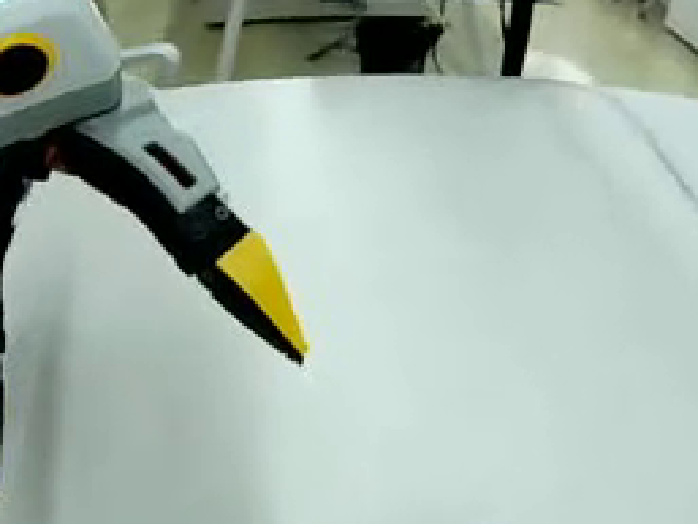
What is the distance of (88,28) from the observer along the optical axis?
166mm

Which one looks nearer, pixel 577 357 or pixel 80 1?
pixel 80 1

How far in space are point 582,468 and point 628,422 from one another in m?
0.049

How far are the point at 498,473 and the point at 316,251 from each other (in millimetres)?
197

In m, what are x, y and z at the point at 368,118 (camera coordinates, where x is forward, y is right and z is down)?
(0.541, 0.020, -0.137)

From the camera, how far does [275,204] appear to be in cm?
44.0

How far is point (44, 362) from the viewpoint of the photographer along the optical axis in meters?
0.322

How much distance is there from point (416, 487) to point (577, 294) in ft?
0.630

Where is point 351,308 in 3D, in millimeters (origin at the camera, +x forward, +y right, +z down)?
(369, 2, 30)

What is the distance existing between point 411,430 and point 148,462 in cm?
14.5

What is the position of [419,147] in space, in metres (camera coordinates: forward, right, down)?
(0.508, 0.064, -0.102)

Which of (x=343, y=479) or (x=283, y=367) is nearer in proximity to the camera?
(x=343, y=479)

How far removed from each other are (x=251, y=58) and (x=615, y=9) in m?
2.320

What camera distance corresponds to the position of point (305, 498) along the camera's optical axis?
276 mm

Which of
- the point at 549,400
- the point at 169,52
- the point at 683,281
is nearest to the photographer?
the point at 549,400

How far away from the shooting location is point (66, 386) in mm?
311

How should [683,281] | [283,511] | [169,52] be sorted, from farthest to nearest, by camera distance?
[169,52]
[683,281]
[283,511]

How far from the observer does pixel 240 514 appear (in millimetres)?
267

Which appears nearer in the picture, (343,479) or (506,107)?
(343,479)

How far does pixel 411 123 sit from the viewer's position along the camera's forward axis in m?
0.537

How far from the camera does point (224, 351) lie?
0.339 meters

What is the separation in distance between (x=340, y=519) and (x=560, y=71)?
7.843 ft

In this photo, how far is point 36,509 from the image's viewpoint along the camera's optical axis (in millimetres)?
254
